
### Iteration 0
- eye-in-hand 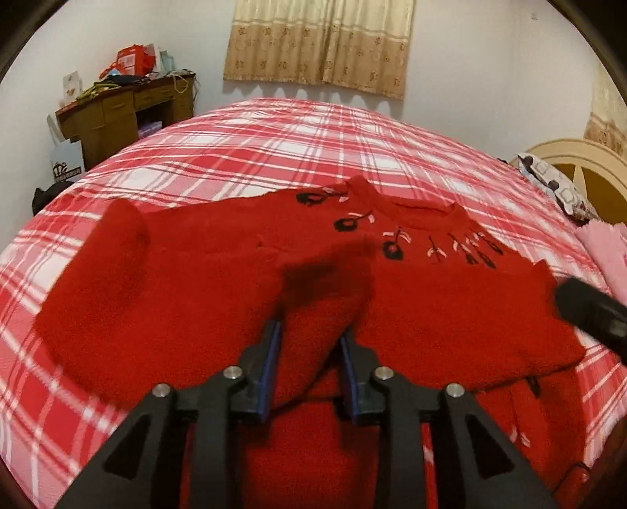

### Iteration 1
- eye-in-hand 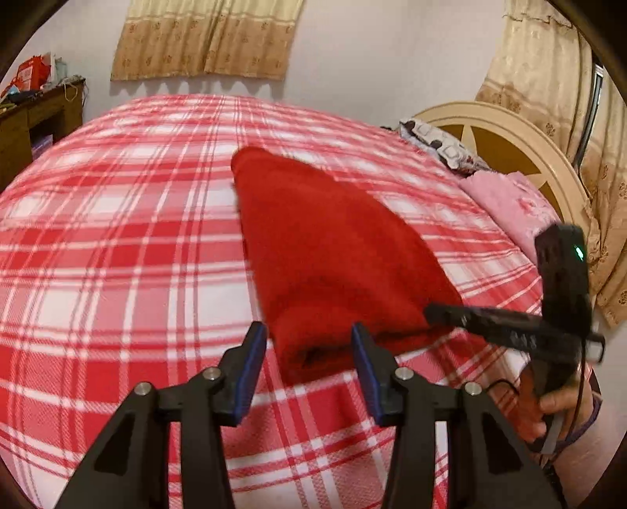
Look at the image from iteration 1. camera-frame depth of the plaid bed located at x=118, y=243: The plaid bed located at x=118, y=243 sits about 173 millimetres away.
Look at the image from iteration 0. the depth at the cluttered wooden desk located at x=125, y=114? Close to 868 millimetres.
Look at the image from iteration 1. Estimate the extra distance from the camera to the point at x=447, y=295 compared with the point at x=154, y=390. 146 millimetres.
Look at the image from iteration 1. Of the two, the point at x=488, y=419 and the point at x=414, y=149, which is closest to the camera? Going with the point at x=488, y=419.
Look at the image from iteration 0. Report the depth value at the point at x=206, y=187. 221 millimetres or so.
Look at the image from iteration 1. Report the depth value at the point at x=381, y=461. 114 millimetres from the camera.
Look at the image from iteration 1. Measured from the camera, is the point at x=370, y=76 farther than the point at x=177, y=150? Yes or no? Yes
